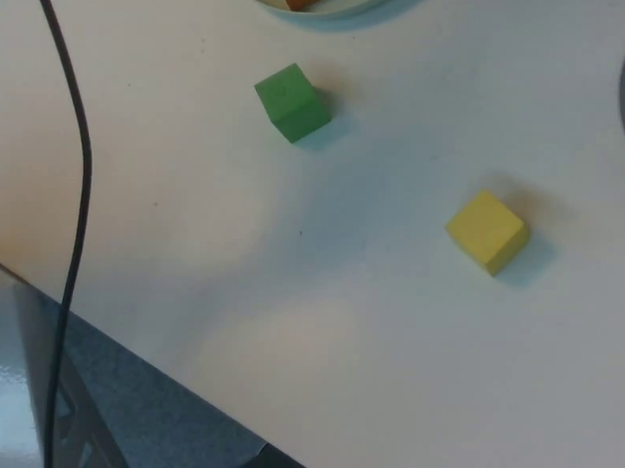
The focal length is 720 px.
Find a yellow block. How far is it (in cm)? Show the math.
Location: (487, 229)
Edges: (463, 207), (515, 256)
Span in the image = sqrt((515 - 463)**2 + (256 - 207)**2) = 71 px
Physical span ~ 4.5 cm
Distance = focal length * physical span / span in the image = 720 * 4.5 / 71 = 45.6 cm
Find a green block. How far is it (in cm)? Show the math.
Location: (292, 102)
Edges: (277, 73), (312, 133)
Span in the image = sqrt((312 - 277)**2 + (133 - 73)**2) = 69 px
Physical span ~ 4.9 cm
Distance = focal length * physical span / span in the image = 720 * 4.9 / 69 = 51.1 cm
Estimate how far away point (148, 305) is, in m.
0.50
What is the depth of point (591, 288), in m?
0.44
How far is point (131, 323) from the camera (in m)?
0.50
